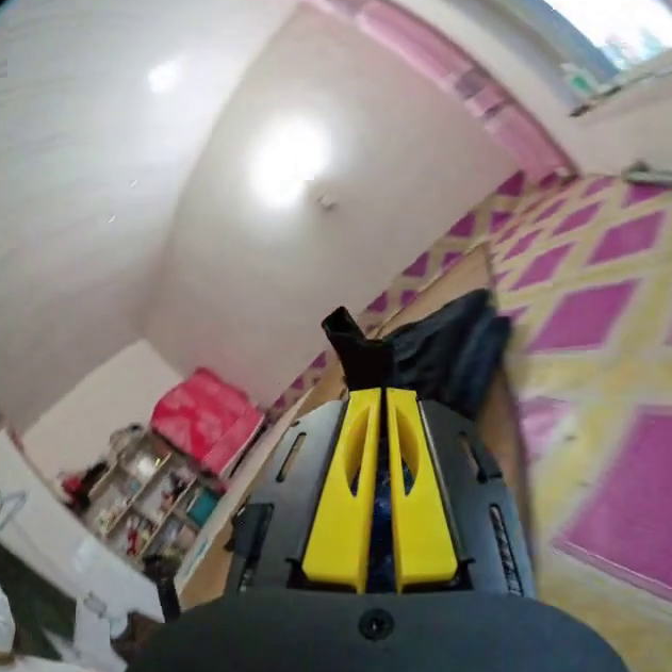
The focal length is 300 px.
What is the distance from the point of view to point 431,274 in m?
2.114

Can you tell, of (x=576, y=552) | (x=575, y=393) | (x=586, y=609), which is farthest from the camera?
(x=575, y=393)

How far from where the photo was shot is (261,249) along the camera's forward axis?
8.399 feet

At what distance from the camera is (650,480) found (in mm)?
159

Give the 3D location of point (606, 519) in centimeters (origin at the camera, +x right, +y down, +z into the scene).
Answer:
(25.4, 16.4, 17.1)

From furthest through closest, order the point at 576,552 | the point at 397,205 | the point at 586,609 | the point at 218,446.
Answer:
1. the point at 218,446
2. the point at 397,205
3. the point at 576,552
4. the point at 586,609

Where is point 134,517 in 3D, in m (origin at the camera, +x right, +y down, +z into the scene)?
(-2.078, 1.625, 2.286)

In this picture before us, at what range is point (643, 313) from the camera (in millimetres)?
309

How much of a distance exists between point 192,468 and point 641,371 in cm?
342.6

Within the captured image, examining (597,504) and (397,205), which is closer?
(597,504)

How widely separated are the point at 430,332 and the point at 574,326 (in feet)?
0.940

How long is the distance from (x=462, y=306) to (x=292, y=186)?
6.730 feet

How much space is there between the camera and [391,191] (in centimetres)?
201.1

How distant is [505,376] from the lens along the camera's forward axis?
0.516 metres

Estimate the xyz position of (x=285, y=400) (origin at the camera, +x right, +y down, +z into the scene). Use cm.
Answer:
(-53.7, 66.5, 312.2)

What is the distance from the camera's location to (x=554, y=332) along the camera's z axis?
0.488m

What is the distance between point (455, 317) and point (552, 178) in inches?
62.74

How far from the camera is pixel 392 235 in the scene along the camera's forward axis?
213.3 cm

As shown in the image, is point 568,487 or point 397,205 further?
point 397,205

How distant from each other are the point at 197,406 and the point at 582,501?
3.386 metres

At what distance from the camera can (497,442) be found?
395 mm

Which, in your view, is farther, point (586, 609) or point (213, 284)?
point (213, 284)

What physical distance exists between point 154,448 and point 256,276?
2.124 m
